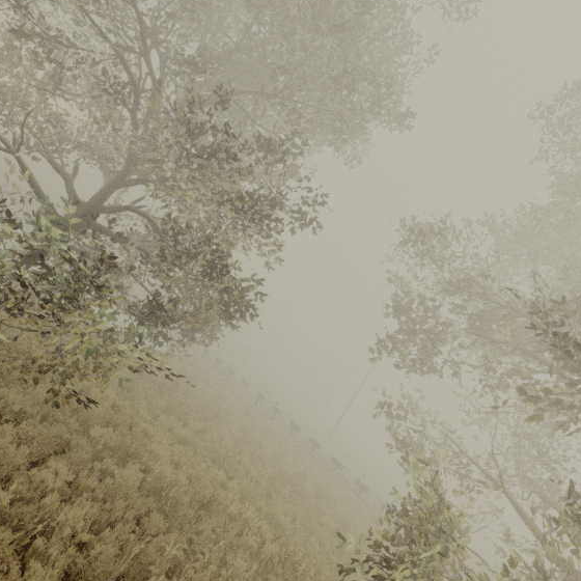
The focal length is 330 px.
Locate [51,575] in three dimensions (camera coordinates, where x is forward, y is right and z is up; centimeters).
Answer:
(433, -298, -356)

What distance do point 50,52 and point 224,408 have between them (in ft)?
50.1

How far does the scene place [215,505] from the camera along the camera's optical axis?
296 inches

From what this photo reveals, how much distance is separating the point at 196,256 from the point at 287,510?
8741 millimetres

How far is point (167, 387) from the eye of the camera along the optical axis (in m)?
13.9

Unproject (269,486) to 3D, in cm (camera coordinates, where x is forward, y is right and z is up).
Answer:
(1164, -71, -673)

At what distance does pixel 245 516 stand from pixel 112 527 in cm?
338

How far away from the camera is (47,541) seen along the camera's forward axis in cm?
495

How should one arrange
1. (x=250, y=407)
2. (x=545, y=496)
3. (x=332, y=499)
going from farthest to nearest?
(x=250, y=407)
(x=332, y=499)
(x=545, y=496)

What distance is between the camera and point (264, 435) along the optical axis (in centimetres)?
1707

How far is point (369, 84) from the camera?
8900 millimetres

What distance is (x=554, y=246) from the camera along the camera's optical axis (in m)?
12.6

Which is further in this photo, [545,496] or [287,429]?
[287,429]

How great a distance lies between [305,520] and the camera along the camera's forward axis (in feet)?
35.0

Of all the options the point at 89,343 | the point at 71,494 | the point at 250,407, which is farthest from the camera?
the point at 250,407

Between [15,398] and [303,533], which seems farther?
[303,533]

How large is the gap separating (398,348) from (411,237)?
4.11 metres

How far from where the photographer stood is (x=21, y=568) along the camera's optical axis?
14.4 ft

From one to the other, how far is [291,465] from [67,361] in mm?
11735

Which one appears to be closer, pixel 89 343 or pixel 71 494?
pixel 89 343

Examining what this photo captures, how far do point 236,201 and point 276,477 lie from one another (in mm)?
10497
